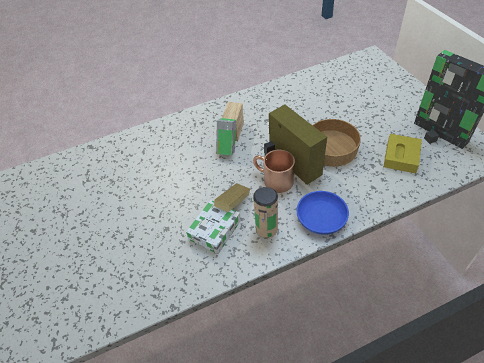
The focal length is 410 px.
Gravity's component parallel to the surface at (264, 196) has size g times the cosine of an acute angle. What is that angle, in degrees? approx. 90 deg
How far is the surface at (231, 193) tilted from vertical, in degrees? approx. 66 deg
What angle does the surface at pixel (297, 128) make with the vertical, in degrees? approx. 90 deg
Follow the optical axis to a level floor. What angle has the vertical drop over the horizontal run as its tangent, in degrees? approx. 50 deg
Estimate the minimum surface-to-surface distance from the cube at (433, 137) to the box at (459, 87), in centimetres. approx. 1.0 cm
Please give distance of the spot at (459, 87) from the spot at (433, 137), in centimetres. approx. 15.0 cm
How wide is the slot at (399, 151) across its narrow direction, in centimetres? approx. 2.2 cm
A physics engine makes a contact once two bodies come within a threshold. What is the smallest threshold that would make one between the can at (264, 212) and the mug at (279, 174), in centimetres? approx. 8.7 cm
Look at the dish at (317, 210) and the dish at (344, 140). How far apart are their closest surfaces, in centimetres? approx. 10.4 cm
